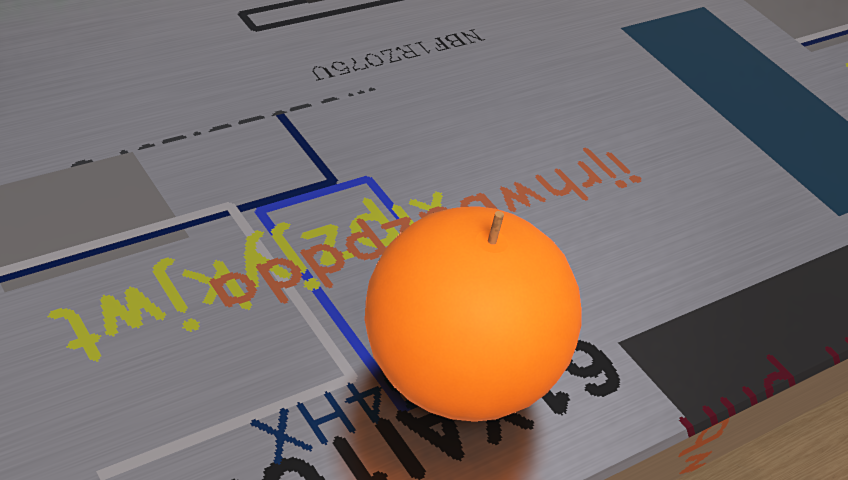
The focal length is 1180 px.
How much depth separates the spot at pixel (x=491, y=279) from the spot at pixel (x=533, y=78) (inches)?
6.7in
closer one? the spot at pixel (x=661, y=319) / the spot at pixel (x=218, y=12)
The spot at pixel (x=661, y=319)
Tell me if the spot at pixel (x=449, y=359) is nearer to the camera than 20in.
Yep
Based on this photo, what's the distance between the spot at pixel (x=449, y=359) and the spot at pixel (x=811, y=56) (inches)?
11.7in
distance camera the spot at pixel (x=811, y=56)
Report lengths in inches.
20.9in
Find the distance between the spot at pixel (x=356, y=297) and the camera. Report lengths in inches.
14.9in
